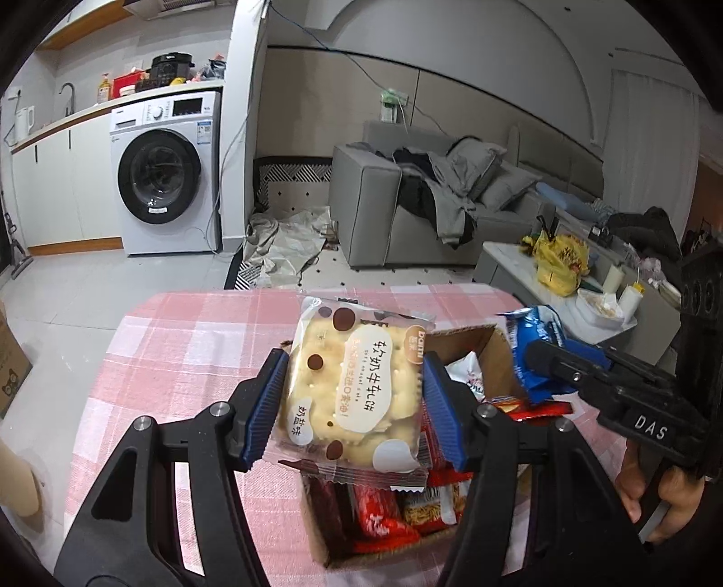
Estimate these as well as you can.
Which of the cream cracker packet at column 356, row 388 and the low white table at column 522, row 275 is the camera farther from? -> The low white table
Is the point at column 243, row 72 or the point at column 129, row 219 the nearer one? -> The point at column 243, row 72
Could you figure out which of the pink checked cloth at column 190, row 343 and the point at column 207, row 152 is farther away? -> The point at column 207, row 152
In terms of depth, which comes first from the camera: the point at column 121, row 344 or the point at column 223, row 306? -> The point at column 121, row 344
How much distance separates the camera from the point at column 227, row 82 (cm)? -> 112.6 centimetres
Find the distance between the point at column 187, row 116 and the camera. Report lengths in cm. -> 114.5 centimetres
